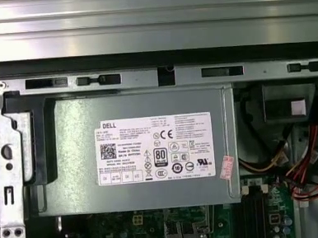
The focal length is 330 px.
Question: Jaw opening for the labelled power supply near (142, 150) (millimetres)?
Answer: approx. 77mm

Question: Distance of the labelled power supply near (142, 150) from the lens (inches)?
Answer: approx. 8.5in

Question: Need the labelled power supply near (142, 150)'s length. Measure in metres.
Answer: approx. 0.119m

